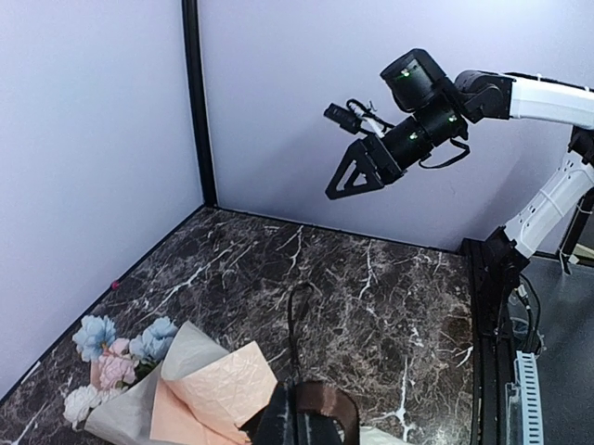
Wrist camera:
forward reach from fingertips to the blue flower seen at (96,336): 7.8 in
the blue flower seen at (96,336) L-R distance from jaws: left: 10.2 in
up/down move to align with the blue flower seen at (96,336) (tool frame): down: 7.6 in
